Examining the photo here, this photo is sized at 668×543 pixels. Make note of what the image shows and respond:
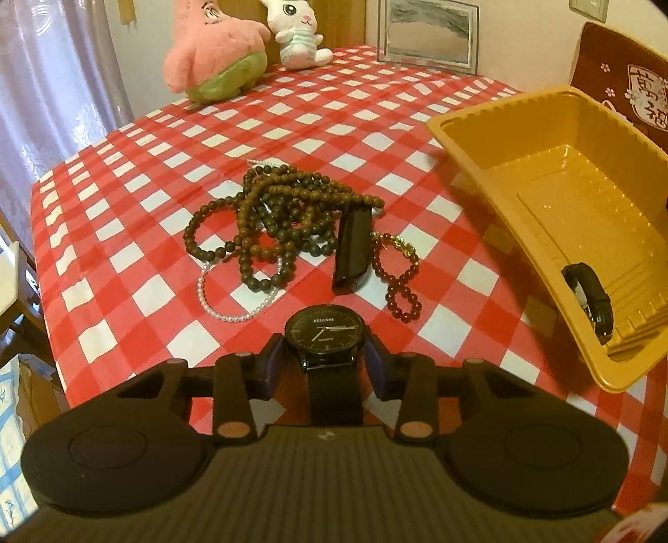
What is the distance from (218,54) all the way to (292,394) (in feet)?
1.49

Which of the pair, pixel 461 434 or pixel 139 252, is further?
pixel 139 252

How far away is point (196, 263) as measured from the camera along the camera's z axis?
21.4 cm

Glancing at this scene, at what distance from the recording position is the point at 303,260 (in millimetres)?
216

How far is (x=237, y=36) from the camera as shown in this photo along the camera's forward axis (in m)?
0.36

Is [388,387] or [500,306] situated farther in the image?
[500,306]

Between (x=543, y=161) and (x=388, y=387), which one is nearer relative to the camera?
(x=388, y=387)

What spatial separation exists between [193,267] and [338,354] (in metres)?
0.13

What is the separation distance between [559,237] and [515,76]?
1.788 feet

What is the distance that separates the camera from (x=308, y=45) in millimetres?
482

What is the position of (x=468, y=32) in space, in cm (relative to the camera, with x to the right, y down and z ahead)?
(30.1, -49.3, 47.0)

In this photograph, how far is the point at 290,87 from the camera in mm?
457

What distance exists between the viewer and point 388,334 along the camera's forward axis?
17.8 centimetres

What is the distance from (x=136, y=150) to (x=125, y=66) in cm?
81.9

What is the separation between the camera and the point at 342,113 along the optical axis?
1.243 feet

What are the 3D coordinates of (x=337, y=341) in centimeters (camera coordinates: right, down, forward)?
(0.5, 3.4, 13.6)

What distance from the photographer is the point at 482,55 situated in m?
0.53

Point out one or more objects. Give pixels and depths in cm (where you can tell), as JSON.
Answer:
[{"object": "red-and-white checked tabletop", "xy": [125, 200], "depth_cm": 27.1}, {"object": "yellow tray", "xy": [471, 138], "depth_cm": 26.3}, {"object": "dark red bracelet", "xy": [400, 280]}, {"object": "black watch", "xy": [325, 334], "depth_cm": 14.0}, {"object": "pearl string", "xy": [234, 307]}]
